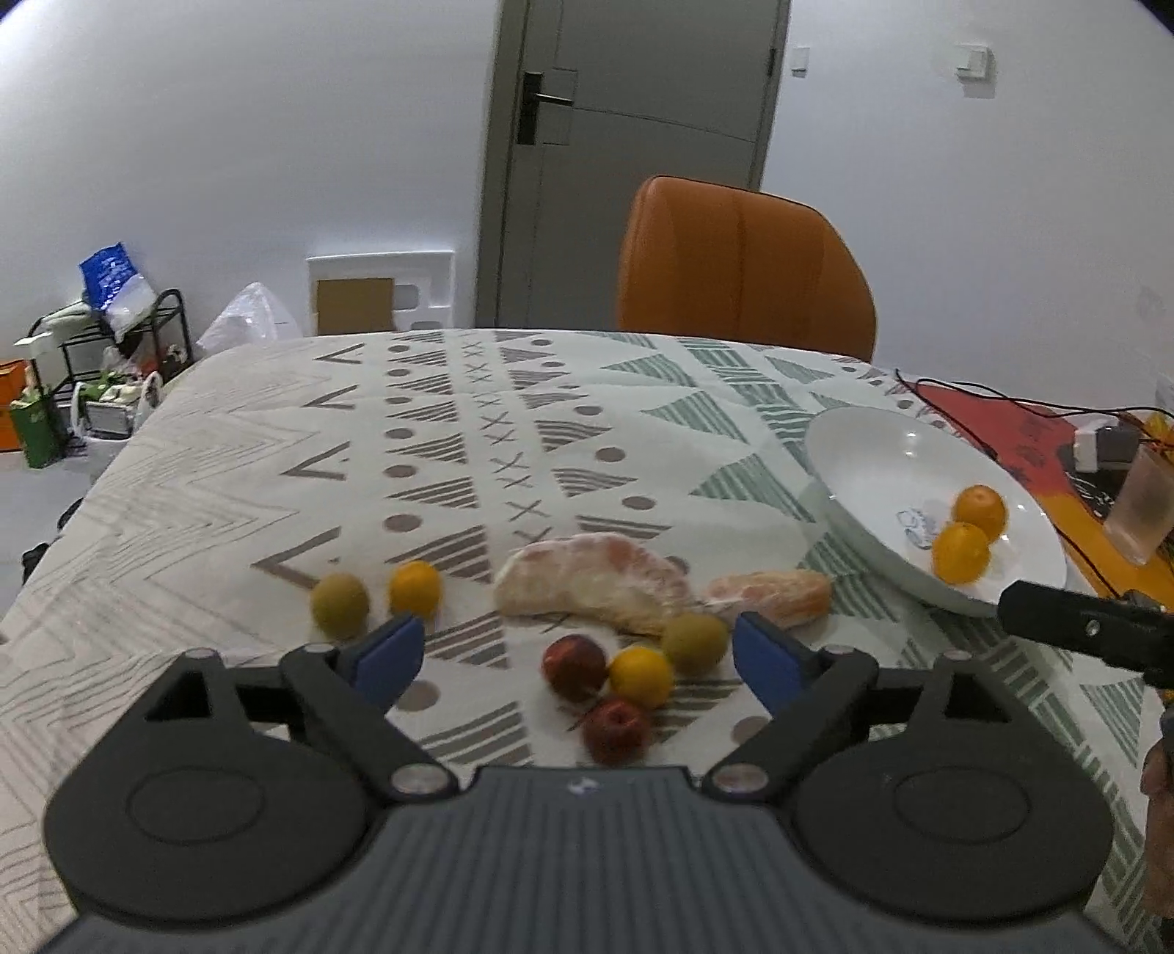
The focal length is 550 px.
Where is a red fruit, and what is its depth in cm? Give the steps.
Location: (577, 666)
Edge pixels: (551, 644), (600, 692)
Size in the image = sqrt((600 - 551)^2 + (692 - 644)^2) = 69 px
Real size: about 2.5 cm
Depth = focal length * real size / size in the image = 550 * 2.5 / 69 = 19.9 cm
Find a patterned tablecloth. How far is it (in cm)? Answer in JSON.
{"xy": [221, 478], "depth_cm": 27.2}
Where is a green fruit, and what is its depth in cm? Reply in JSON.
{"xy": [340, 602], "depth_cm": 19.8}
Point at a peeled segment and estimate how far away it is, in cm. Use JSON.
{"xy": [591, 584], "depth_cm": 23.3}
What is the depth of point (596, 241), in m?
1.568
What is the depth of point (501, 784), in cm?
5.8
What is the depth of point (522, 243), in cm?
153.1
